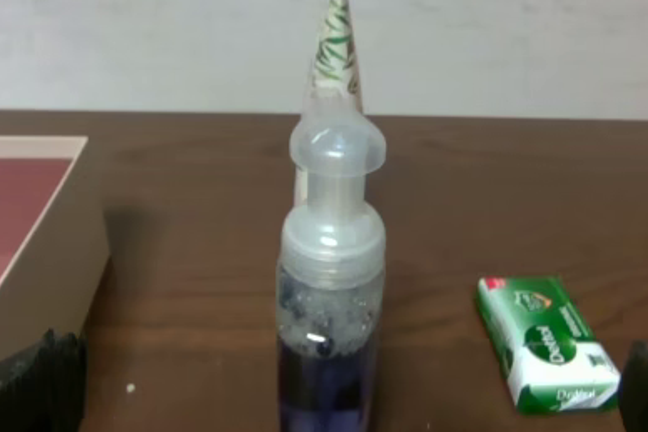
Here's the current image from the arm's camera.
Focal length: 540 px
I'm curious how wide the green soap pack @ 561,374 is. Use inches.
Looks like 2.2 in.
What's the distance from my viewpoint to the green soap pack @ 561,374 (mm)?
The green soap pack @ 561,374 sits about 281 mm away.
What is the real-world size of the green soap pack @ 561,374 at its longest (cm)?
8.5 cm or so.
